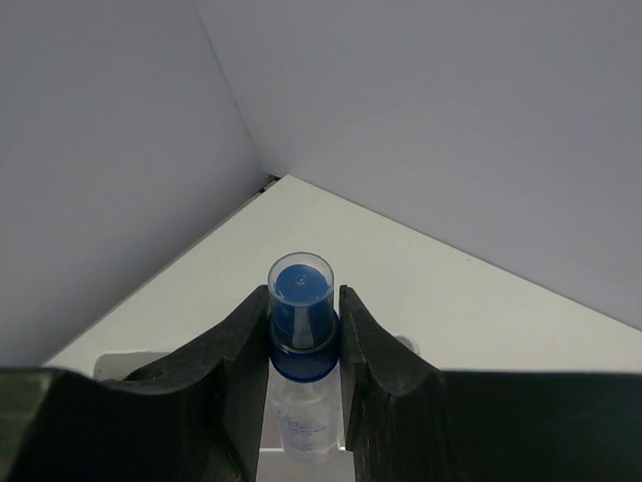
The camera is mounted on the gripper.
Measured in 3D, the distance from the point at (78, 149) to the point at (45, 321) is 20.3cm.
Comparing the point at (78, 149) with the point at (192, 208), the nearer to the camera is the point at (78, 149).
The z-distance from the camera to the point at (76, 194) is 46.5cm.
